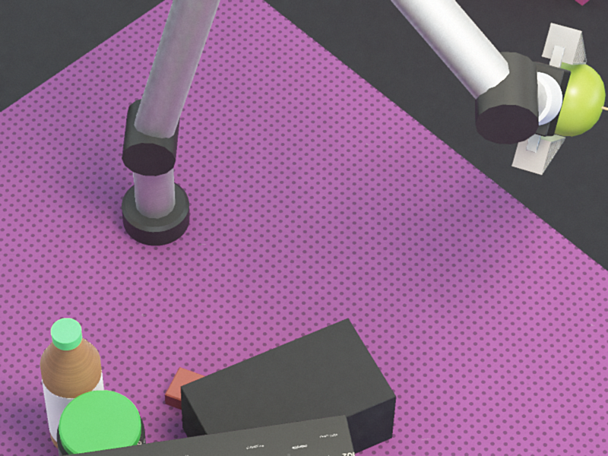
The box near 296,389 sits 7.3 ft from the camera.
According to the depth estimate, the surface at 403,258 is 8.0 ft from the camera.
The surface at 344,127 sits 8.4 ft from the camera.
